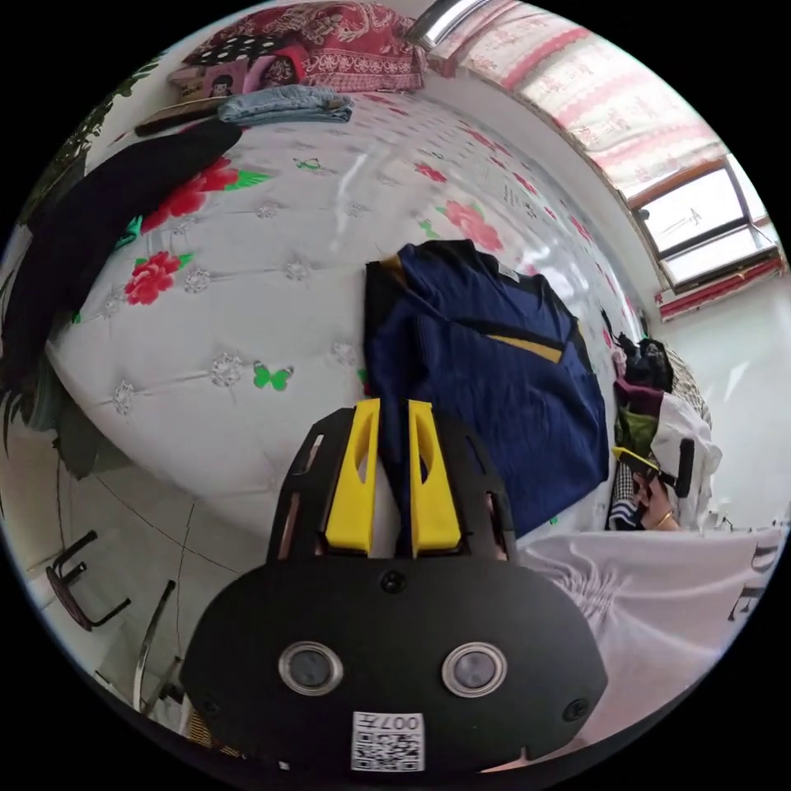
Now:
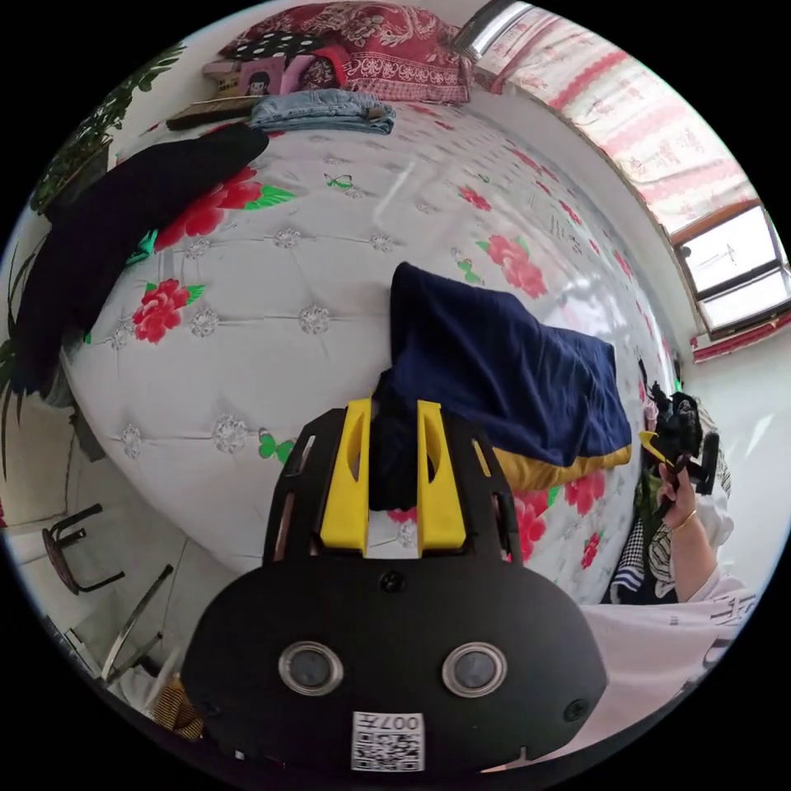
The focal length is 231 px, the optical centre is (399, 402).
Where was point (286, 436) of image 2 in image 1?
[279, 366]
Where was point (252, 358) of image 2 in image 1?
[244, 304]
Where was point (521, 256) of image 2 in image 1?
[477, 219]
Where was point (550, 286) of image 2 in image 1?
[506, 242]
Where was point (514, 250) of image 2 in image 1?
[470, 213]
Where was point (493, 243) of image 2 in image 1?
[451, 208]
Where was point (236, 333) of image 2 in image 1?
[227, 286]
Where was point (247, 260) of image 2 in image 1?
[233, 229]
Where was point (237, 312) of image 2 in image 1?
[227, 270]
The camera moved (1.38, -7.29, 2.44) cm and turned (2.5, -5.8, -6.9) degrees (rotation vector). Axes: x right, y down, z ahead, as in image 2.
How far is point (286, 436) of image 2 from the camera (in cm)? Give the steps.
Match in image 1: (279, 366)
Lens distortion: too large to triangulate
Depth ~ 20.8 cm
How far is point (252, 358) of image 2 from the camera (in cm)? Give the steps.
Match in image 1: (244, 304)
Lens distortion: too large to triangulate
Depth ~ 20.8 cm
